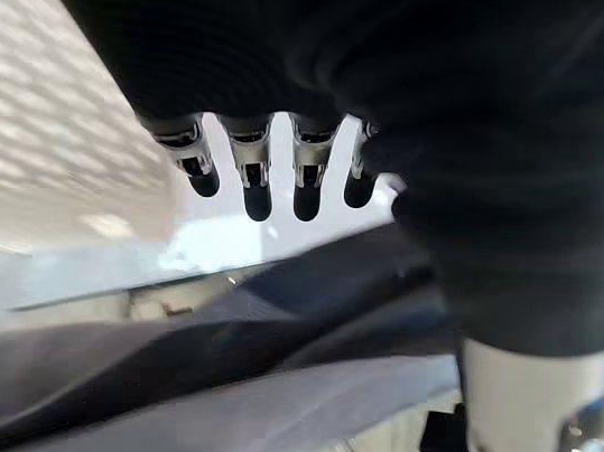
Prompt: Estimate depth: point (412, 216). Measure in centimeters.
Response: Around 7.9 cm.

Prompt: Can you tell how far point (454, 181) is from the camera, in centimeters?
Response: 6.4 cm, roughly.

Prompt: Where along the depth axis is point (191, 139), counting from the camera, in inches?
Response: That's 5.0 in.

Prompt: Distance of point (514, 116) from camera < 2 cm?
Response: Nope

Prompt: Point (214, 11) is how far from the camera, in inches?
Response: Somewhere near 2.5 in.

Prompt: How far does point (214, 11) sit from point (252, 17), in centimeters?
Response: That's roughly 0.6 cm.

